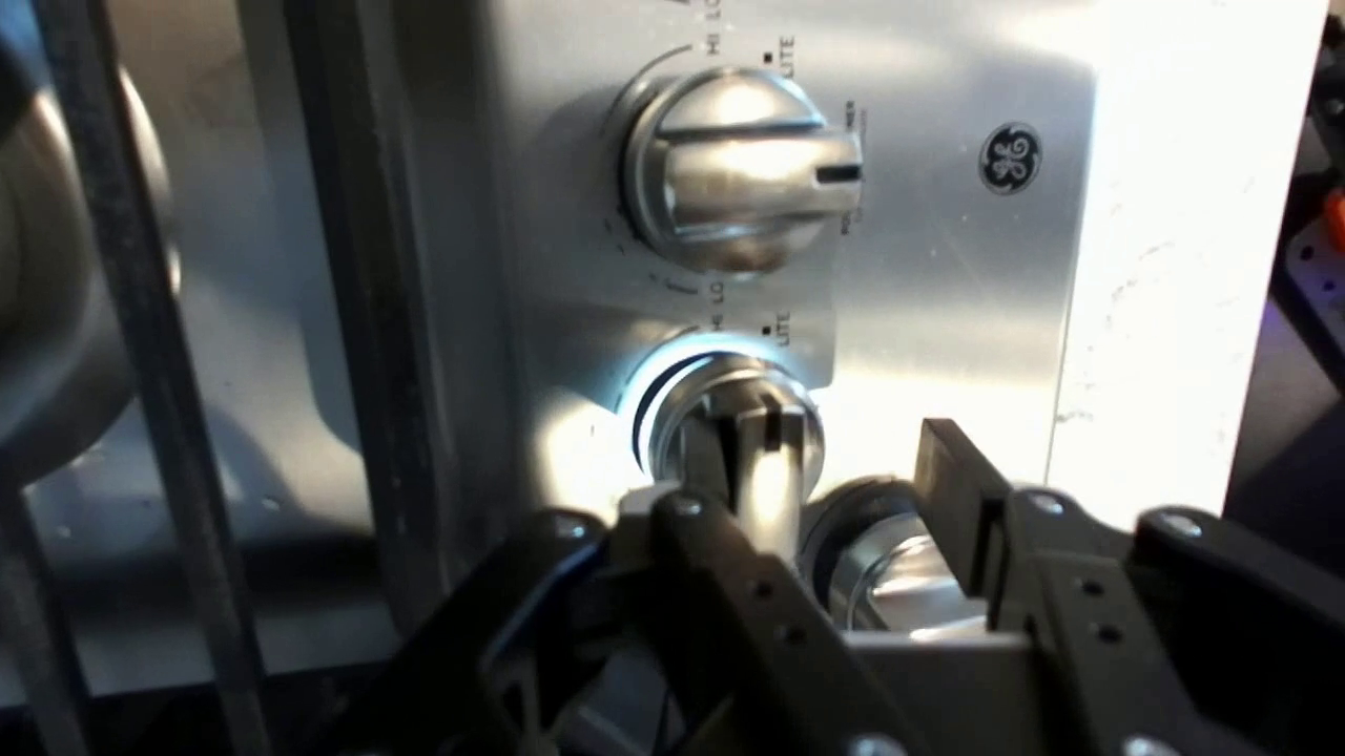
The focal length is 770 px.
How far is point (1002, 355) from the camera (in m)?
0.204
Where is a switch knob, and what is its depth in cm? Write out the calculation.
Location: (740, 171)
Edges: (736, 272), (747, 70)
Size in pixels = √((747 − 736)² + (272 − 70)²) = 202 px
Physical size ≈ 3.9 cm
Distance from the camera = focal length × physical size / size in pixels = 770 × 3.9 / 202 = 14.9 cm
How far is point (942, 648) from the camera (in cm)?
9.5
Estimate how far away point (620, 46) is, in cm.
16.5
